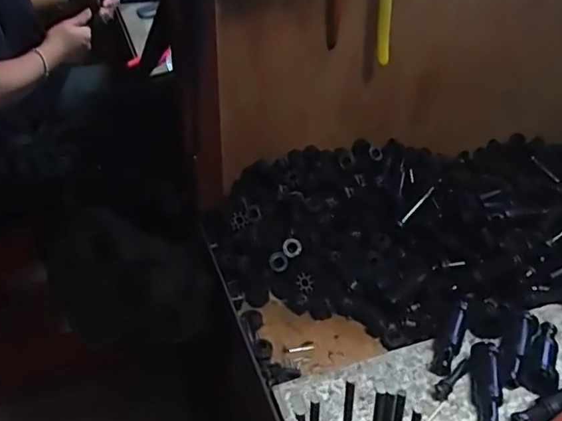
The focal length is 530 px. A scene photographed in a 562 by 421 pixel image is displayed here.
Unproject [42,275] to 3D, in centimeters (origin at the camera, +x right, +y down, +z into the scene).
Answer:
(-55.2, 14.9, 121.9)

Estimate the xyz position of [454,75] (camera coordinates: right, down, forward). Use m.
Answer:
(0.209, -0.163, 0.634)

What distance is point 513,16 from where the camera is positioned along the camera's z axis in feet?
2.08

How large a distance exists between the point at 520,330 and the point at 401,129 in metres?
0.29

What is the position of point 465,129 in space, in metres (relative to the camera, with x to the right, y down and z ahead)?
(0.241, -0.106, 0.692)

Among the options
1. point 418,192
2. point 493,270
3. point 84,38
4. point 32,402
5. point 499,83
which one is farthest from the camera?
point 32,402

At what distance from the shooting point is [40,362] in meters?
1.30

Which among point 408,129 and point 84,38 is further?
point 84,38

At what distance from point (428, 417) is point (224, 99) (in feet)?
1.16

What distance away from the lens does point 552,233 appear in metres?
0.50

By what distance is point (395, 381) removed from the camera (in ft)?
1.33

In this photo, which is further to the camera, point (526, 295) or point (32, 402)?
point (32, 402)

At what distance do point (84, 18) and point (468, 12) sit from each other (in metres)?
0.89

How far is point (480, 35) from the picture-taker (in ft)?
2.04

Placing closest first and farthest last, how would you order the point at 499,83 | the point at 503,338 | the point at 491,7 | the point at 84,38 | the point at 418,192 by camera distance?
the point at 503,338 → the point at 418,192 → the point at 491,7 → the point at 499,83 → the point at 84,38

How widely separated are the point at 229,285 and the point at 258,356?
0.09 metres

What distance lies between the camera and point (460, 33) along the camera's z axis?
605 mm

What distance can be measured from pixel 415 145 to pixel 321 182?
6.43 inches

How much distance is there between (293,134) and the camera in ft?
1.99

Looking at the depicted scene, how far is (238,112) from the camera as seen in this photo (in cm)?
56.8

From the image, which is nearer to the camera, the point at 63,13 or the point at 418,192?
the point at 418,192

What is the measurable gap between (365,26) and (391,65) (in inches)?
2.48

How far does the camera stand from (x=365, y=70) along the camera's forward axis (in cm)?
57.2
